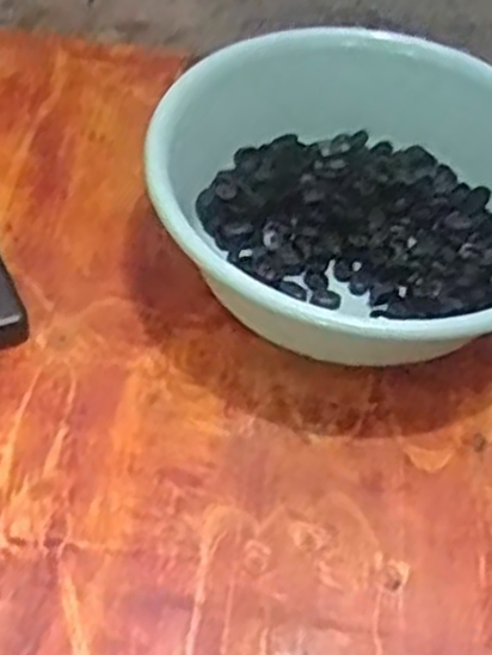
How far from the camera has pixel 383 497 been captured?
567 mm

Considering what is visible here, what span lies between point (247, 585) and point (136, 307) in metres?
0.220

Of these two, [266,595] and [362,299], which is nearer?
[266,595]

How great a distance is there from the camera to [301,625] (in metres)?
0.509

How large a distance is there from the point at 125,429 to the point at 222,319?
113 millimetres

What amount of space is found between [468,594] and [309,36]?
0.413 meters

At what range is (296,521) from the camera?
1.814 ft

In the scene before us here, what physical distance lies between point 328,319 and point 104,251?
210mm

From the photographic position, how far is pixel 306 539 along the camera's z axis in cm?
54.6

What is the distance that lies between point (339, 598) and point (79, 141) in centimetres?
42.8

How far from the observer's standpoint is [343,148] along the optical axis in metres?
0.728

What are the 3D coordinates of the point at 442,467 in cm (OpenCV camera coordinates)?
(12.6, 9.1, 58.4)

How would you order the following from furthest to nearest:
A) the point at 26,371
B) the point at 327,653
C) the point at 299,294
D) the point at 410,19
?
the point at 410,19 > the point at 299,294 > the point at 26,371 > the point at 327,653

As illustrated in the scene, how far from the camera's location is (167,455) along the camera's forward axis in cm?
57.2

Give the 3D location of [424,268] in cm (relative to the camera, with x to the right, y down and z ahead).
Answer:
(13.3, -4.3, 68.7)

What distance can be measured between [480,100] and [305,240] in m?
0.167

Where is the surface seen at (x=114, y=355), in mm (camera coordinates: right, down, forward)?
(-90, 20, 618)

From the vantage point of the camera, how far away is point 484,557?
1.797 feet

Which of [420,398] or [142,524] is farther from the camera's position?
[420,398]

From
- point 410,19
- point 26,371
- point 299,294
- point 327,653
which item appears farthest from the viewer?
point 410,19

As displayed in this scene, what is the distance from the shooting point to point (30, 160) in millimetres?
730

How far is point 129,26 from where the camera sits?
82.8 cm

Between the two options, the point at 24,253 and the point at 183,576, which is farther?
the point at 24,253
